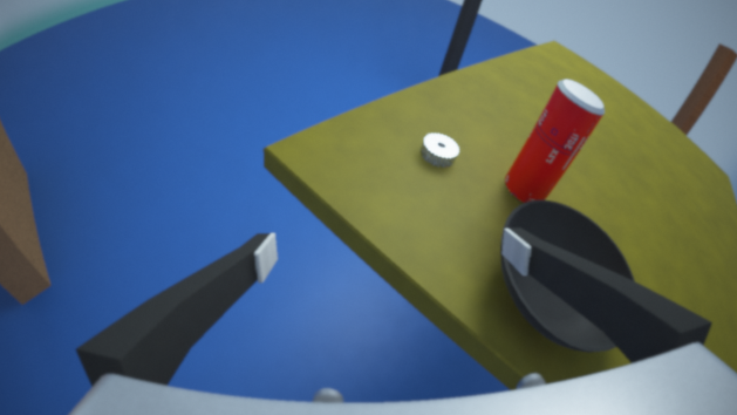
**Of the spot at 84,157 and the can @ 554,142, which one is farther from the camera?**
spot at 84,157

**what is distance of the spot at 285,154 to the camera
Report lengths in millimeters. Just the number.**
340

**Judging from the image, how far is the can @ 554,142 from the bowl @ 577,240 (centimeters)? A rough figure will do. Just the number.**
10

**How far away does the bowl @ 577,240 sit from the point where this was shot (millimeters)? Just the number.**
310

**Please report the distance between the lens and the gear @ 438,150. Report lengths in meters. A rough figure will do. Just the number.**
0.37

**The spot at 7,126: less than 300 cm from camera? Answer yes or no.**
yes

